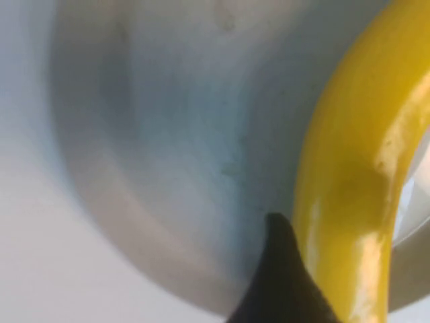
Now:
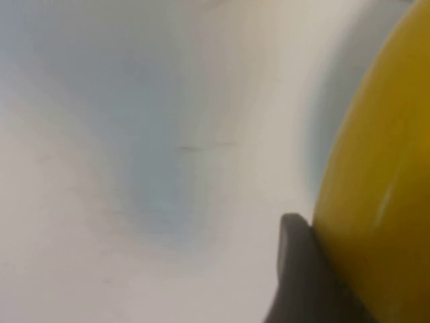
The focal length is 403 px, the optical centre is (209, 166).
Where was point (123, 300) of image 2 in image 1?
out of view
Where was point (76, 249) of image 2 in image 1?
out of view
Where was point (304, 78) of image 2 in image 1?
[26, 60]
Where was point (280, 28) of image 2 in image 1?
out of view
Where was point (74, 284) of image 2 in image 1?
out of view
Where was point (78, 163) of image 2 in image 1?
out of view
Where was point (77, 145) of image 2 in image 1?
out of view
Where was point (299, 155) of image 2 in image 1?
[43, 146]
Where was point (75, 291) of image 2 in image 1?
out of view
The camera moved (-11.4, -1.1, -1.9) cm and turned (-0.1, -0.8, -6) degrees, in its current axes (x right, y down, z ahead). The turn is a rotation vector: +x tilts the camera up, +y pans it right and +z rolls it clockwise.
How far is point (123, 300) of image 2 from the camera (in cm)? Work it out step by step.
In image 1: out of view, so can't triangulate
Depth ≈ 22.7 cm
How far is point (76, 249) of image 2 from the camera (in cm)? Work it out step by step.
In image 1: out of view, so can't triangulate
Depth ≈ 21.9 cm
